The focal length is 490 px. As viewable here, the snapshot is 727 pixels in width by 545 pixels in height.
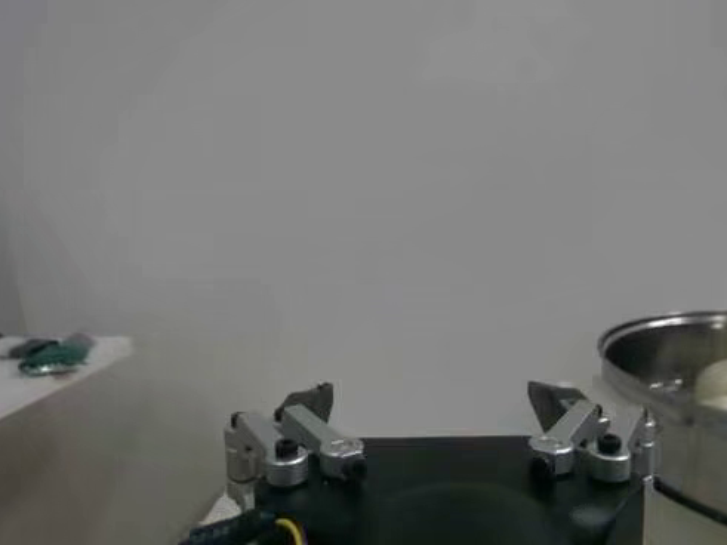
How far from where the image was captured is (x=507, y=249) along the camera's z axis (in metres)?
0.646

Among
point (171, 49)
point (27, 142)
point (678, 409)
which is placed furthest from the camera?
point (27, 142)

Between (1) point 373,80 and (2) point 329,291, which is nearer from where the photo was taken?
(1) point 373,80

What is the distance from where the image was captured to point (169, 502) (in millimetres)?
783

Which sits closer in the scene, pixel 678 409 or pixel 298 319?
pixel 678 409

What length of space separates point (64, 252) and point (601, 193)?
768mm

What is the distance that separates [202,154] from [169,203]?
0.085 m

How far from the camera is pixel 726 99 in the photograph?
1.888 feet

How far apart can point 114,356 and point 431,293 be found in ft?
1.295

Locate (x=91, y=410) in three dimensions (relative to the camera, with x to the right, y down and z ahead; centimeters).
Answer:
(-41.7, 21.3, 78.1)

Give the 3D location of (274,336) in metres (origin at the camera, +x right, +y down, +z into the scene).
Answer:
(-0.127, 0.093, 0.718)

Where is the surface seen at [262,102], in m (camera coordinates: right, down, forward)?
(-0.135, -0.229, 0.674)

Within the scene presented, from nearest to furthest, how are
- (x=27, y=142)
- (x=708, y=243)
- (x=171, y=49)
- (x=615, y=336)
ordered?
(x=615, y=336), (x=708, y=243), (x=171, y=49), (x=27, y=142)

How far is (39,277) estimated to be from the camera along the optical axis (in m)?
0.765

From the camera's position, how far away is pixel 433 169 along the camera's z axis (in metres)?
0.648

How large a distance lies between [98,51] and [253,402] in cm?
53.6

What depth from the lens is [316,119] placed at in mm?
665

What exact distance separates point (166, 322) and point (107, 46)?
0.389 meters

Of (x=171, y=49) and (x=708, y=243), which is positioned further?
(x=171, y=49)

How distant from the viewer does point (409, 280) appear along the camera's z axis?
675 millimetres

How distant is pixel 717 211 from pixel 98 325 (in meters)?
0.888

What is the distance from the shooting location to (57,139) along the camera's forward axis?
729mm

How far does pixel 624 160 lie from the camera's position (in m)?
0.606
